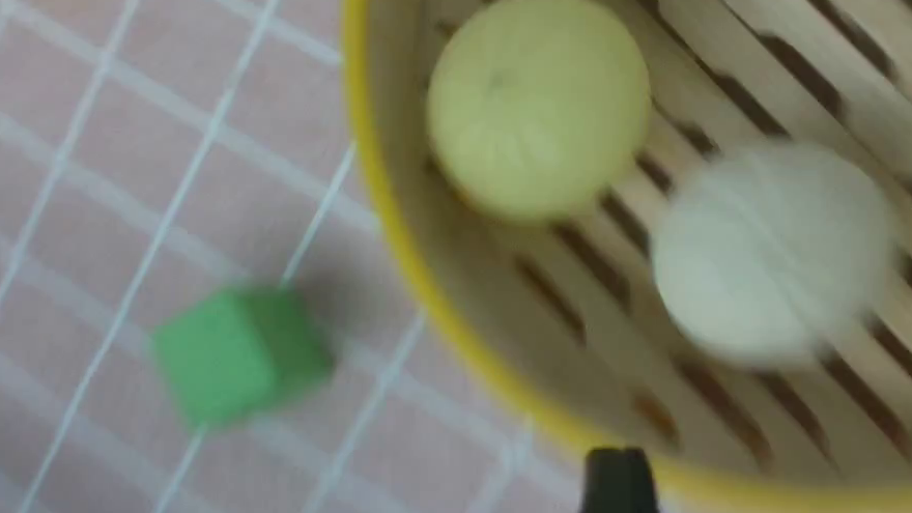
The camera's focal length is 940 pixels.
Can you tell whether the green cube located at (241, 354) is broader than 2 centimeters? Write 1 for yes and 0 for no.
1
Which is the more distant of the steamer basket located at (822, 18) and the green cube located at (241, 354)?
The green cube
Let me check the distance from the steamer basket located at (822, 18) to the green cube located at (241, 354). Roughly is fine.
0.18 meters
